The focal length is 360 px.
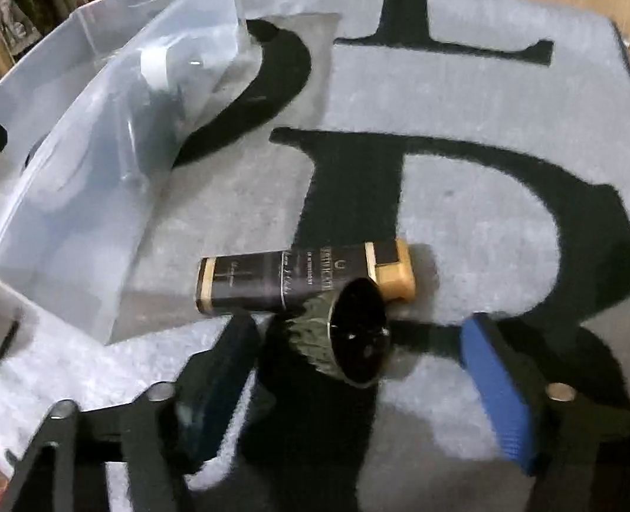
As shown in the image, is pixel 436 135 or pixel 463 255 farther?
pixel 436 135

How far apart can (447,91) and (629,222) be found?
0.128 metres

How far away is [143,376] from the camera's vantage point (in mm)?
124

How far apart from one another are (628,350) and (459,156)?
117 millimetres

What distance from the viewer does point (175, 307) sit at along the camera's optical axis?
138 mm

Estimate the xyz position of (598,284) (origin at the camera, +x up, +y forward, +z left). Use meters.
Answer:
(-0.013, 0.111, -0.110)

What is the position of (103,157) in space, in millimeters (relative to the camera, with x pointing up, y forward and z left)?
(38, 126, 87)

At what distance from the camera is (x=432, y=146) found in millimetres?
165

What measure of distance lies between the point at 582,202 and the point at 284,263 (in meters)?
0.135

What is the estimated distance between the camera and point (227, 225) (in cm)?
15.7

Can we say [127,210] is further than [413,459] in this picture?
Yes

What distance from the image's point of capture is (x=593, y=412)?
0.188ft

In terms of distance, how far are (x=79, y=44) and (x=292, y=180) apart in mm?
265

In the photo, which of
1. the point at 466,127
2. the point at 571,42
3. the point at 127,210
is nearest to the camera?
the point at 127,210

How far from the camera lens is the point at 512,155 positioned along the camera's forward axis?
155 mm

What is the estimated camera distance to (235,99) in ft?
0.695

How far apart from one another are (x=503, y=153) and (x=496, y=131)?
0.056 ft

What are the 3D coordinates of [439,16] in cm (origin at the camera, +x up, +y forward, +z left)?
(20.2, 24.6, -10.0)

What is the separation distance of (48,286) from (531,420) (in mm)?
143

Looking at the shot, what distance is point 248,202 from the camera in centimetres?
16.3

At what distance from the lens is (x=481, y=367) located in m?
0.090

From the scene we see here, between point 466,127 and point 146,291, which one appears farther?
point 466,127

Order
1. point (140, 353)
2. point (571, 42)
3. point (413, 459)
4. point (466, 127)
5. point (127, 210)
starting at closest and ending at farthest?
point (413, 459)
point (140, 353)
point (127, 210)
point (466, 127)
point (571, 42)
